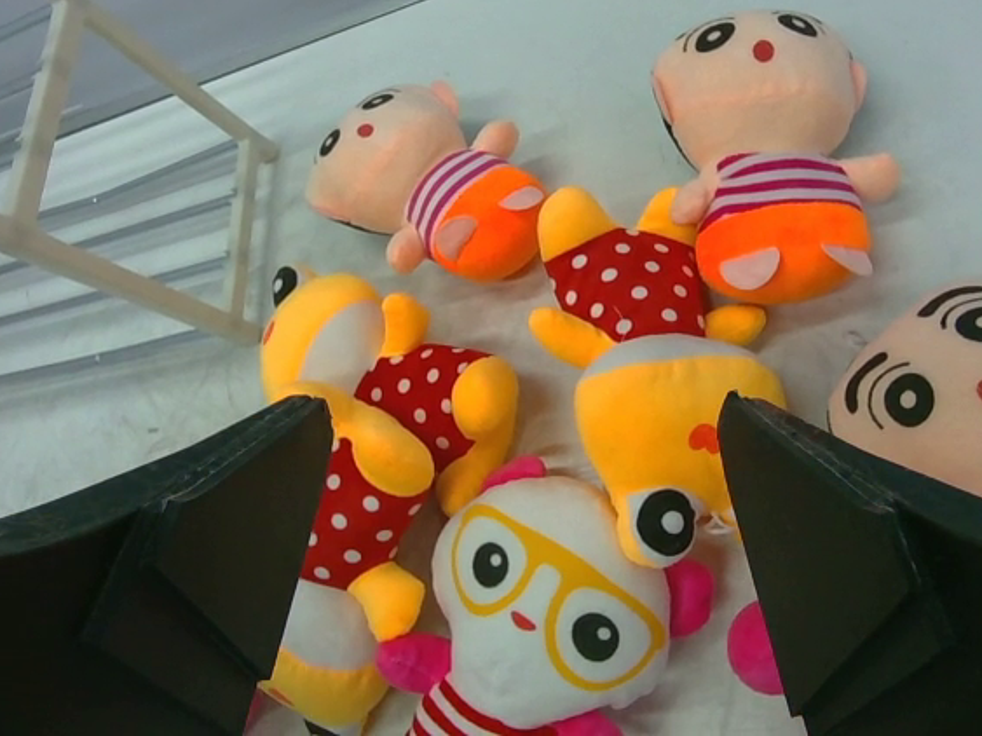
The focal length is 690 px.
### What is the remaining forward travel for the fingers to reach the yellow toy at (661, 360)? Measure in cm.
10.5 cm

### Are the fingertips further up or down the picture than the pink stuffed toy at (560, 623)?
up

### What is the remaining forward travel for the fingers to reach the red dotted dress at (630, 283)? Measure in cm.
16.5 cm

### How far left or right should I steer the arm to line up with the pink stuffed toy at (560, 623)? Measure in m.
right 0.018 m

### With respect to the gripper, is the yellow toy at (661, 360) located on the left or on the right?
right

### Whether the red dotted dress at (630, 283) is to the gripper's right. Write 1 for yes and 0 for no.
1

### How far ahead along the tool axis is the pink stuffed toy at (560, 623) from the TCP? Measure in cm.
0.8 cm

